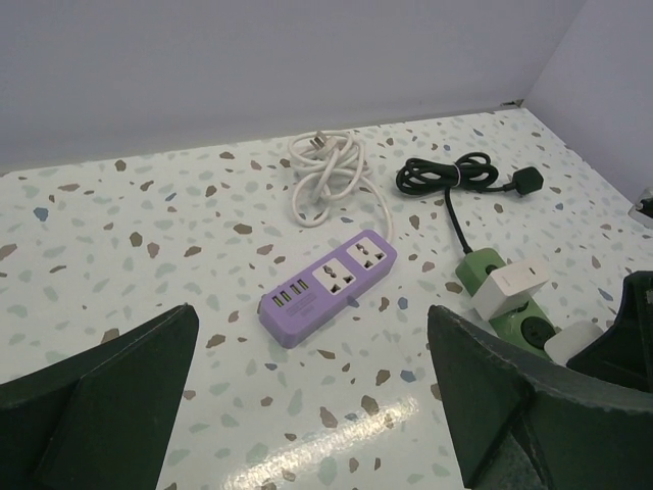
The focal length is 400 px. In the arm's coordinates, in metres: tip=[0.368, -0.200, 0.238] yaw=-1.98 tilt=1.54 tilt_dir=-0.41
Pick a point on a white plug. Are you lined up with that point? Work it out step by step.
White plug: at (508, 286)
Going straight down, the gripper lands at: (273, 456)
Gap right in the picture ~ 0.199 m
Gap up in the picture ~ 0.132 m
Picture right, in the arm's axes = (cos(yaw), sin(yaw)) = (cos(-1.98), sin(-1.98)) = (-0.398, -0.917)
Picture up, in the arm's axes = (-sin(yaw), cos(yaw)) = (0.917, -0.398)
Move = gap right * picture right + gap up * picture up = 0.199 * (-0.398, -0.917) + 0.132 * (0.917, -0.398) = (0.042, -0.235) m
Target = tip + move = (0.368, -0.200) + (0.042, -0.235) = (0.410, -0.435) m
Distance to move = sqrt(0.042**2 + (-0.235)**2) = 0.239 m
Lined up (within 0.02 m)? 0.239 >= 0.02, so no
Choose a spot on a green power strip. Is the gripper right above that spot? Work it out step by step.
Green power strip: at (524, 327)
Going straight down, the gripper lands at: (273, 456)
Gap right in the picture ~ 0.244 m
Gap up in the picture ~ 0.122 m
Picture right, in the arm's axes = (cos(yaw), sin(yaw)) = (cos(-1.98), sin(-1.98)) = (-0.398, -0.917)
Picture up, in the arm's axes = (-sin(yaw), cos(yaw)) = (0.917, -0.398)
Move = gap right * picture right + gap up * picture up = 0.244 * (-0.398, -0.917) + 0.122 * (0.917, -0.398) = (0.015, -0.272) m
Target = tip + move = (0.368, -0.200) + (0.015, -0.272) = (0.383, -0.472) m
Distance to move = sqrt(0.015**2 + (-0.272)**2) = 0.272 m
Lined up (within 0.02 m)? 0.272 >= 0.02, so no
